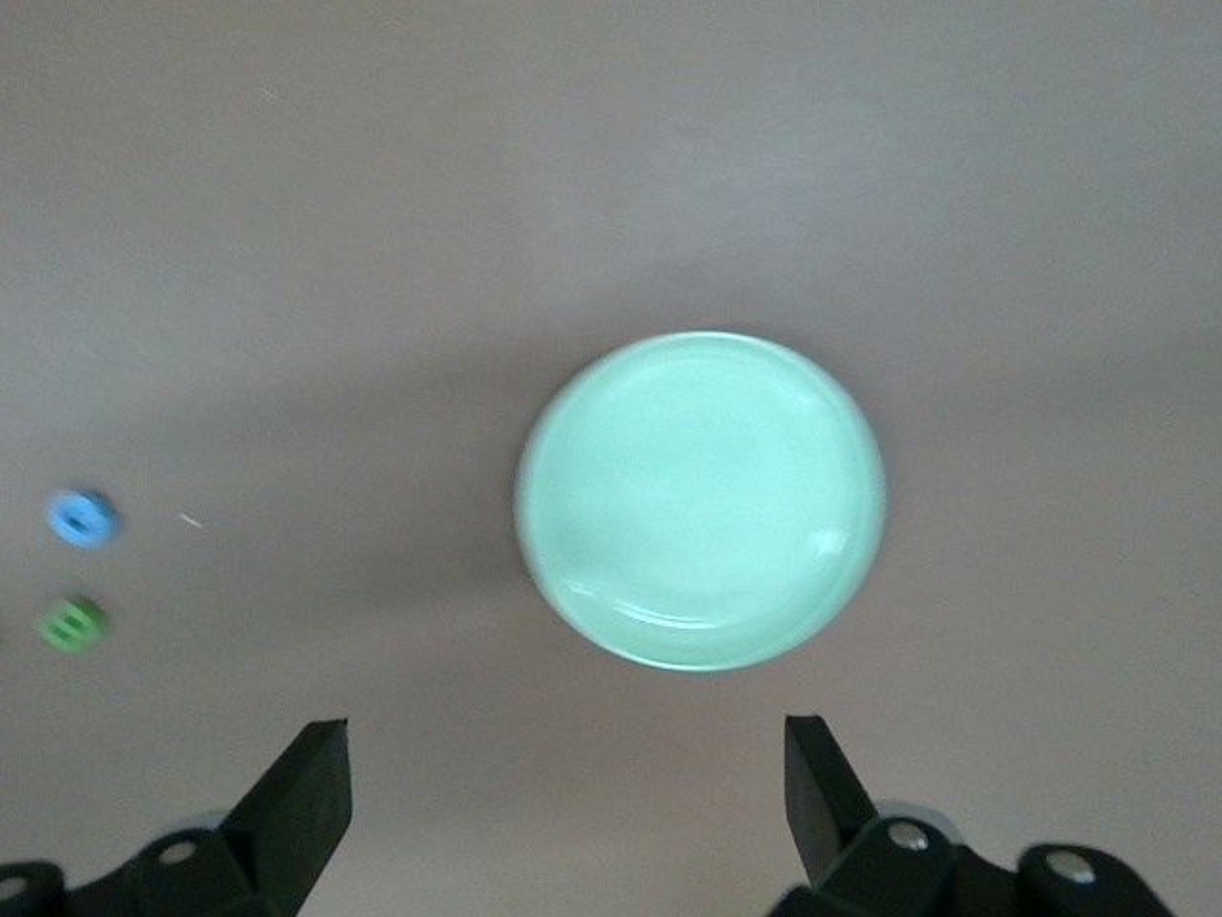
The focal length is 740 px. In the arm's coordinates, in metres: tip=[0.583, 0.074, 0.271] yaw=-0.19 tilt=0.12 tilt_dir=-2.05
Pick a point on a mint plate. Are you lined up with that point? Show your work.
Mint plate: at (701, 501)
Where the gripper would land: (607, 457)
Error right in the picture ≈ 0.054 m
Error up in the picture ≈ -0.027 m
Picture right, in the arm's axes = (cos(yaw), sin(yaw)) = (cos(-0.19), sin(-0.19)) = (0.982, -0.189)
Picture up, in the arm's axes = (-sin(yaw), cos(yaw)) = (0.189, 0.982)
Move = error right · picture right + error up · picture up = 0.054 · (0.982, -0.189) + (-0.027) · (0.189, 0.982) = (0.048, -0.037) m
Goal = tip + move = (0.583, 0.074) + (0.048, -0.037) = (0.631, 0.037) m
Length of the move = √(0.048² + (-0.037)²) = 0.061 m
Lined up (within 0.02 m)? 0.061 ≥ 0.02, so no
